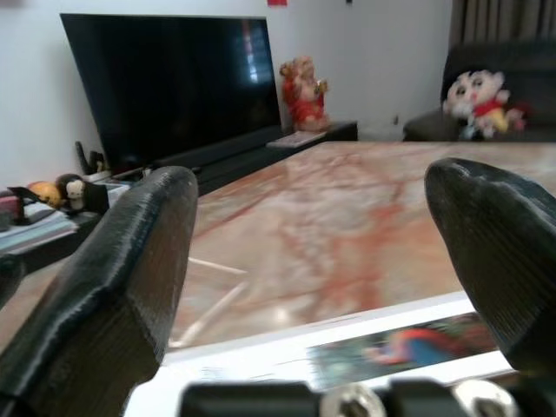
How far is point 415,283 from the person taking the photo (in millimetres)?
328

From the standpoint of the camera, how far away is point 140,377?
72 mm

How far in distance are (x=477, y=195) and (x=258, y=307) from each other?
28.0cm

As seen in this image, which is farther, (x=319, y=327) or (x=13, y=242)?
(x=13, y=242)

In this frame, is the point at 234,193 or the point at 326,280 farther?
the point at 234,193

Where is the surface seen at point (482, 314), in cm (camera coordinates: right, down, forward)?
(4.8, 2.5, 8.0)

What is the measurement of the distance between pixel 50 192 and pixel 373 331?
135.2 centimetres

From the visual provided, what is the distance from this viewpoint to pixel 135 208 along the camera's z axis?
0.222ft

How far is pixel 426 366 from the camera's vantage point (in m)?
0.203

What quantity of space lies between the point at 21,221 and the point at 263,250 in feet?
2.965

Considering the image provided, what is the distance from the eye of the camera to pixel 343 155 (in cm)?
81.8

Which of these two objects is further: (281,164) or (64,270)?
(281,164)

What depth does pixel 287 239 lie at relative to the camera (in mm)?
451

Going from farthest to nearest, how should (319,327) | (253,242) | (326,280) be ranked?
1. (253,242)
2. (326,280)
3. (319,327)

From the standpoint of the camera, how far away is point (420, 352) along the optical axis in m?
0.212

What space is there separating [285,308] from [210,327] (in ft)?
0.225

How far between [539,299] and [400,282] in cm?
28.7

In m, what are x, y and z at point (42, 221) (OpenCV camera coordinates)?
(-0.669, 0.052, 1.011)

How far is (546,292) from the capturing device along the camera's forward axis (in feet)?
0.197

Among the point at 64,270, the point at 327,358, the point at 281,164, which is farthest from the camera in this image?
the point at 281,164

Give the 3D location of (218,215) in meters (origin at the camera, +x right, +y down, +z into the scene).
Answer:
(-0.091, 0.019, 0.569)

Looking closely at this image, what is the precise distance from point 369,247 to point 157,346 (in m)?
0.356

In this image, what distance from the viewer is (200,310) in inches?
13.25
